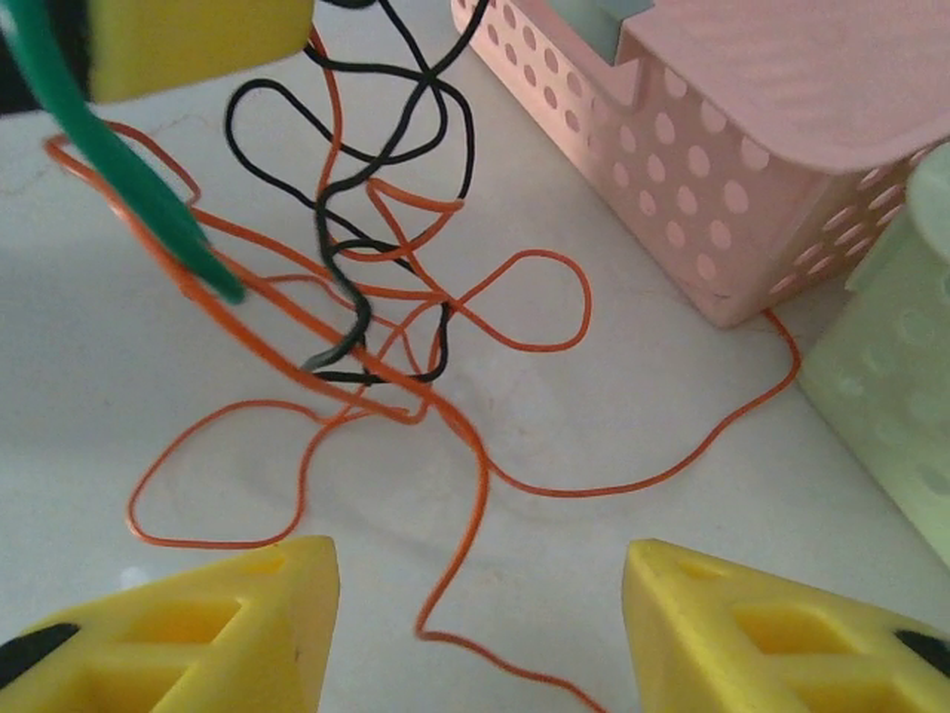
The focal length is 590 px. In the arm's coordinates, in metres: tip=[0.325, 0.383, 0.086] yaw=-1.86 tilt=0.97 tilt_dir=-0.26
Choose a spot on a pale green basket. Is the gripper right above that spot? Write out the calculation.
Pale green basket: at (876, 375)
Where the gripper would land: (488, 608)
Offset right in the image ≈ 0.096 m
Offset up in the image ≈ 0.049 m
Image right, in the arm's axes = (cos(yaw), sin(yaw)) = (cos(-1.86), sin(-1.86)) = (-0.285, -0.958)
Image up, in the arm's axes = (-sin(yaw), cos(yaw)) = (0.958, -0.285)
Move = offset right × image right + offset up × image up = 0.096 × (-0.285, -0.958) + 0.049 × (0.958, -0.285) = (0.020, -0.106) m
New position = tip + move = (0.325, 0.383) + (0.020, -0.106) = (0.345, 0.277) m
Length of the move = √(0.020² + (-0.106)²) = 0.108 m
Lined up (within 0.02 m)? 0.108 ≥ 0.02, so no
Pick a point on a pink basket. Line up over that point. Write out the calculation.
Pink basket: at (753, 132)
Where the gripper would land: (488, 608)
Offset right in the image ≈ 0.056 m
Offset up in the image ≈ 0.081 m
Image right, in the arm's axes = (cos(yaw), sin(yaw)) = (cos(-1.86), sin(-1.86)) = (-0.285, -0.958)
Image up, in the arm's axes = (-sin(yaw), cos(yaw)) = (0.958, -0.285)
Move = offset right × image right + offset up × image up = 0.056 × (-0.285, -0.958) + 0.081 × (0.958, -0.285) = (0.062, -0.077) m
New position = tip + move = (0.325, 0.383) + (0.062, -0.077) = (0.387, 0.306) m
Length of the move = √(0.062² + (-0.077)²) = 0.099 m
Lined up to begin with (within 0.02 m)? 0.099 ≥ 0.02, so no
